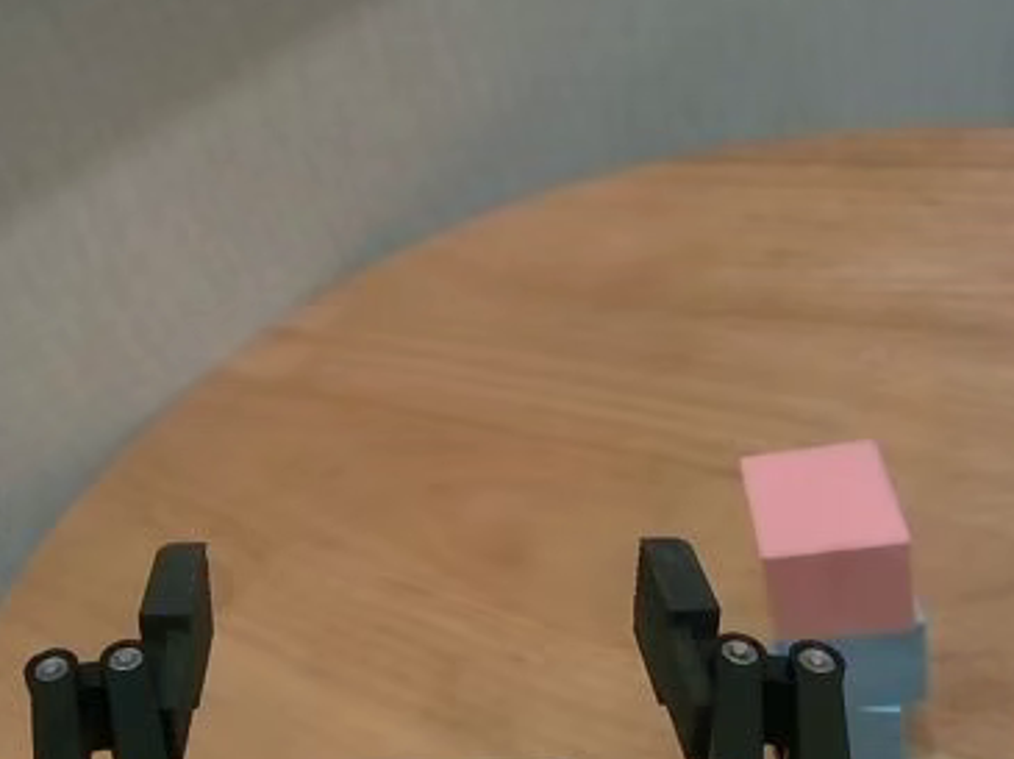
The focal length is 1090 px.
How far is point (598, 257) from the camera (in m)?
0.496
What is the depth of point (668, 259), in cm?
47.7
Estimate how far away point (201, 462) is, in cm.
46.7
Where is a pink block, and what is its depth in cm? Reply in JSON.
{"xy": [832, 537], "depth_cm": 22.8}
